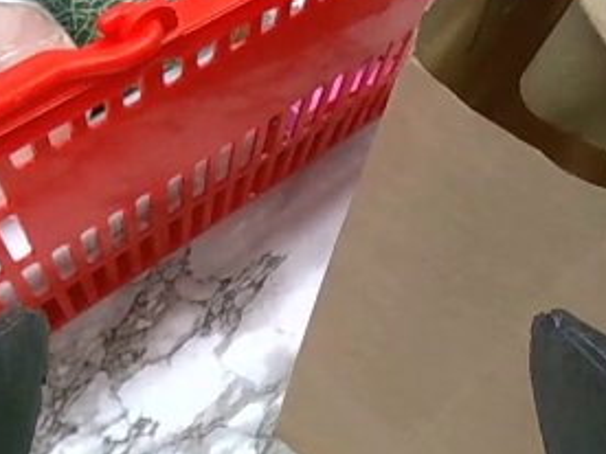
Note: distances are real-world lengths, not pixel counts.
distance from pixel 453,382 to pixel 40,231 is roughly 7.2 inches
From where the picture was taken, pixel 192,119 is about 14.5 inches away.
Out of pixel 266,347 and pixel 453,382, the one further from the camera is pixel 266,347.
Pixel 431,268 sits 9.2 inches from the camera.
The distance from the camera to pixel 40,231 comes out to 14.1 inches.
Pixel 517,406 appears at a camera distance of 10.1 inches.
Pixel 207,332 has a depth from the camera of 19.1 inches.
